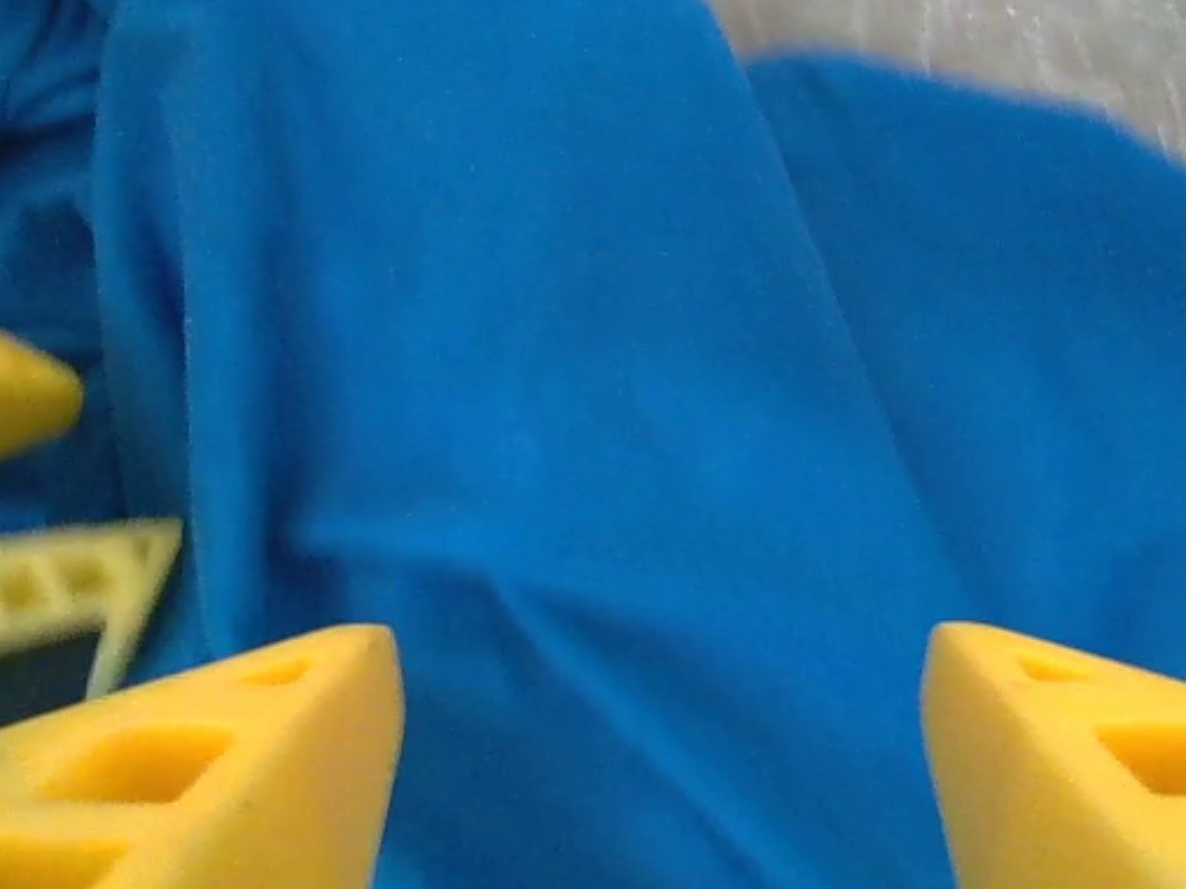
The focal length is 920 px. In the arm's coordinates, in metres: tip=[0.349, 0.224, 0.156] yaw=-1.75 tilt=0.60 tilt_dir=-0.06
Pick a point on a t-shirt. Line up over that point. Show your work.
T-shirt: pixel (489, 306)
Where the gripper would land: (704, 547)
Offset right in the picture ≈ -0.044 m
Offset up in the picture ≈ 0.052 m
Picture right, in the arm's axes = (cos(yaw), sin(yaw)) = (cos(-1.75), sin(-1.75)) = (-0.178, -0.984)
Picture up, in the arm's axes = (-sin(yaw), cos(yaw)) = (0.984, -0.178)
Move = offset right · picture right + offset up · picture up = -0.044 · (-0.178, -0.984) + 0.052 · (0.984, -0.178) = (0.059, 0.034) m
Target = tip + move = (0.349, 0.224) + (0.059, 0.034) = (0.408, 0.258) m
Length of the move = √(0.059² + 0.034²) = 0.068 m
Lined up before the move (within 0.02 m)? 0.068 ≥ 0.02, so no
